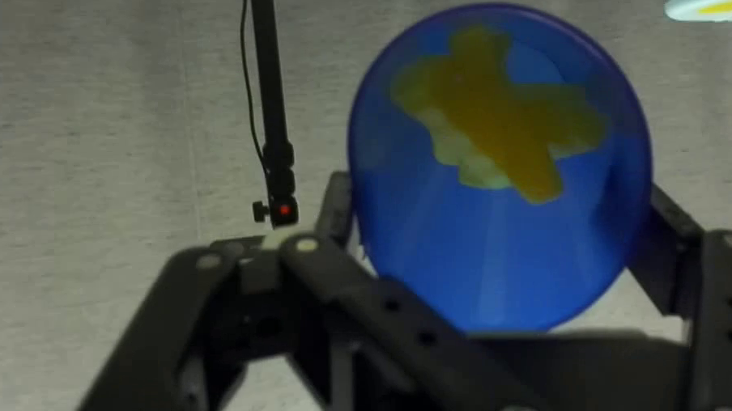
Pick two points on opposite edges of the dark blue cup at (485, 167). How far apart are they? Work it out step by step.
Physical span ≈ 7.3 cm
Edge pixels: (352, 170), (651, 164)
Apparent span = √((651 - 352)² + (170 - 164)²) = 299 px
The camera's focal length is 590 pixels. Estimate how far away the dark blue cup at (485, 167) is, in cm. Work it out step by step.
Distance = focal length × physical span / apparent span = 590 × 7.3 / 299 = 14.4 cm
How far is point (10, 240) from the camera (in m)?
0.936
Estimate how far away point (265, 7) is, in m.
0.648
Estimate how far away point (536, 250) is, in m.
0.149
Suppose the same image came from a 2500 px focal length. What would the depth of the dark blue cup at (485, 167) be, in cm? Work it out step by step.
Distance = focal length × physical span / apparent span = 2500 × 7.3 / 299 = 61.0 cm
